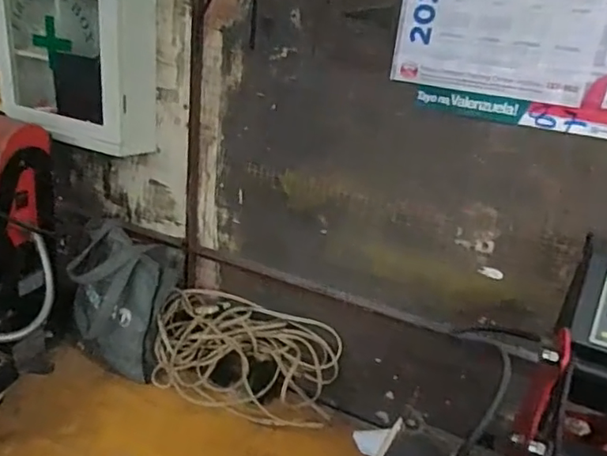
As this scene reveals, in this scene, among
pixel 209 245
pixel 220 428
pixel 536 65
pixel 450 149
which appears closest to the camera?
pixel 536 65

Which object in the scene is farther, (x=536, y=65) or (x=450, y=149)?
(x=450, y=149)

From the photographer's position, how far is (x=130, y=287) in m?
0.99

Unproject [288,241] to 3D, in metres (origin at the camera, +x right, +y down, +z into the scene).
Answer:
(-0.031, 0.025, 1.040)

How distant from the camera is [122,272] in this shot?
979 mm

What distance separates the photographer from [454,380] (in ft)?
3.25

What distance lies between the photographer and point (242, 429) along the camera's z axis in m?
0.99

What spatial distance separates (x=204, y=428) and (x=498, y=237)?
1.979 feet

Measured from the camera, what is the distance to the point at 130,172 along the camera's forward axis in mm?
1118

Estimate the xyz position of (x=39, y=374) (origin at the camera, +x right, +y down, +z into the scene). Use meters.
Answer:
(-0.527, 0.293, 1.045)

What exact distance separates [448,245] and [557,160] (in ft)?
0.67

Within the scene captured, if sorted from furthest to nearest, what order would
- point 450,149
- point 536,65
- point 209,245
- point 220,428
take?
point 209,245 > point 220,428 > point 450,149 > point 536,65

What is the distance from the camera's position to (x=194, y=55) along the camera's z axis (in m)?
0.96

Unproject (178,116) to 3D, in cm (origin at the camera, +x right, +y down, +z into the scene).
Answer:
(-23.9, -21.1, 101.1)

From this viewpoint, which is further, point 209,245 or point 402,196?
point 209,245

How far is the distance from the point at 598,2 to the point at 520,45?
0.321 ft

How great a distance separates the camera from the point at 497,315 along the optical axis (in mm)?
923

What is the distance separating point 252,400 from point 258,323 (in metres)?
0.15

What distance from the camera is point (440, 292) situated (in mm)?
954

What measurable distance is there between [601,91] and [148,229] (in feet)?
2.73

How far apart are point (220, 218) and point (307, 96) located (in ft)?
0.99

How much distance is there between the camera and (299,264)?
1.05 m

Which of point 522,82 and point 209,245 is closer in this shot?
point 522,82
